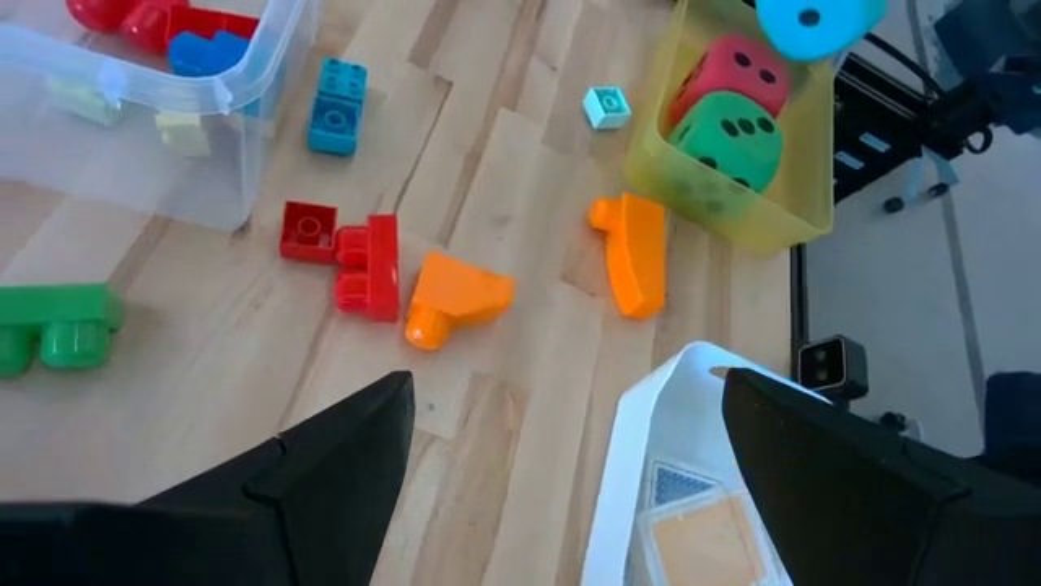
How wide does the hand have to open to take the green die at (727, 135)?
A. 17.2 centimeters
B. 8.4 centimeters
B
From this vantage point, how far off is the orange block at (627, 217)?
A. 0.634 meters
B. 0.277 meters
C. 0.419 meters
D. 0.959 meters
C
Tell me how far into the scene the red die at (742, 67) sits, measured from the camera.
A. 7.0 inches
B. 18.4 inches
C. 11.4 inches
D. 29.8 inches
B
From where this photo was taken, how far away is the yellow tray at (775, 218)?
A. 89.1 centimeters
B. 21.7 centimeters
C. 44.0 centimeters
C
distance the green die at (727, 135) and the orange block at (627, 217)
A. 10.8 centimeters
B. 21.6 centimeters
A
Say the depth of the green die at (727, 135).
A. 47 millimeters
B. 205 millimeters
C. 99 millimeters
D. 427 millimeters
D
